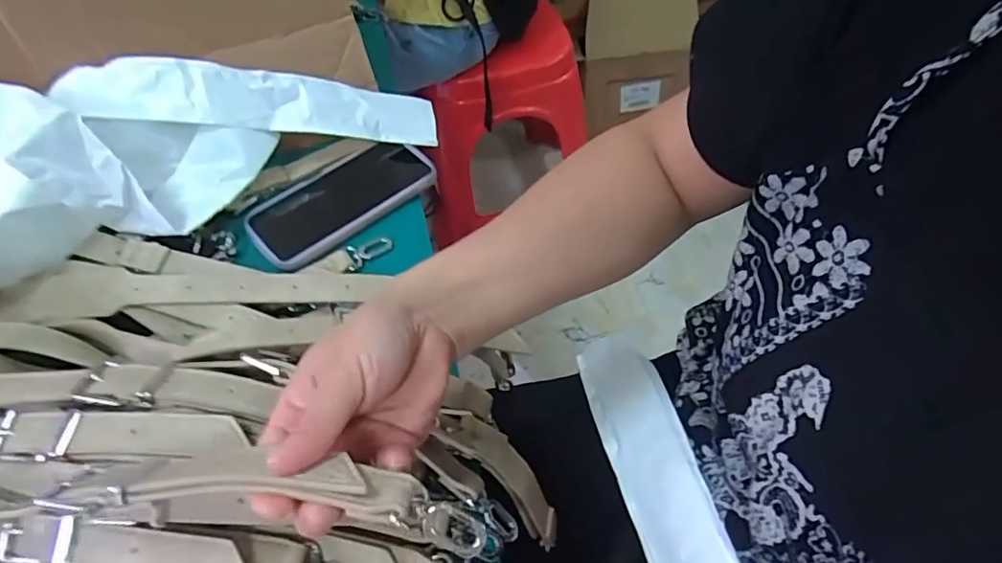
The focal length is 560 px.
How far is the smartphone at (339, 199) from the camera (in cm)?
52.2
